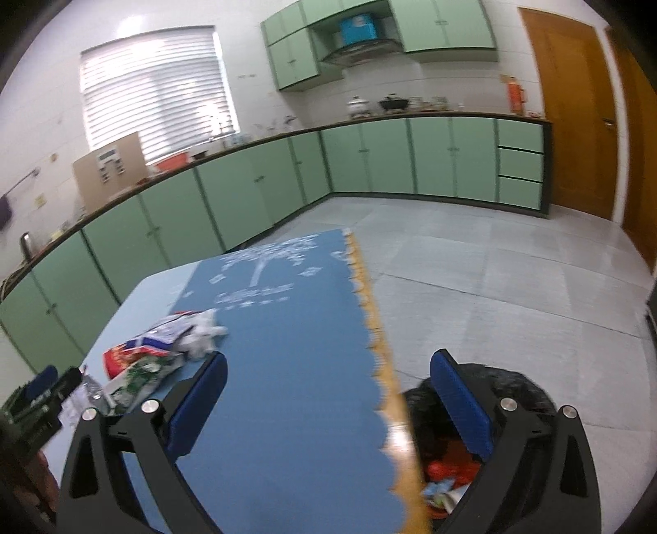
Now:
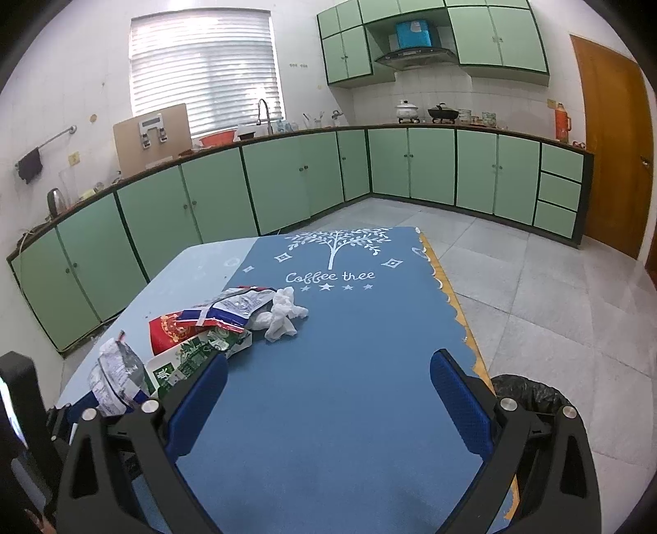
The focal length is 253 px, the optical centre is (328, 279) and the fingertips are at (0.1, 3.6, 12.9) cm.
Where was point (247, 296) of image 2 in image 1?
[177, 321]
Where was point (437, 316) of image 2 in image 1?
[348, 321]
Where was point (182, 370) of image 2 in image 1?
[129, 391]
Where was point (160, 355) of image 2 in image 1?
[114, 379]
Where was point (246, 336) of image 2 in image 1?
[175, 357]
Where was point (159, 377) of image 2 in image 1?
[114, 399]
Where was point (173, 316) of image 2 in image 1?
[122, 346]
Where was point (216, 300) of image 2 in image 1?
[152, 328]
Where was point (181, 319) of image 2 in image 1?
[126, 348]
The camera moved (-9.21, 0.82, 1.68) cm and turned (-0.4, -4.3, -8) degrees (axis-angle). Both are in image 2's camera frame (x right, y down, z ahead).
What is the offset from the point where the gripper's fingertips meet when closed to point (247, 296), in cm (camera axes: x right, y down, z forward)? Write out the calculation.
Same point in image 1: (177, 321)
Lens distortion: too large to triangulate
Depth by eye ≈ 28.3 cm
Right of the camera ≈ -9.4 cm
Down from the camera ≈ 1.9 cm
Offset = (right, down, depth) - fingertips = (-9.4, 1.9, 28.3) - (0.1, 3.6, 12.9) = (-9.5, -1.7, 15.4) cm
If I closed now, would that point be between the fingertips? no
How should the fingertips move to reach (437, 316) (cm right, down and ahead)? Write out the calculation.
Same point in image 1: (348, 321)
Lens distortion: too large to triangulate
Depth by eye ≈ 27.2 cm
Right of the camera ≈ 12.7 cm
Down from the camera ≈ 4.3 cm
Offset = (right, down, depth) - fingertips = (12.7, 4.3, 27.2) - (0.1, 3.6, 12.9) = (12.6, 0.7, 14.3) cm
If I closed now, would that point be between the fingertips? no
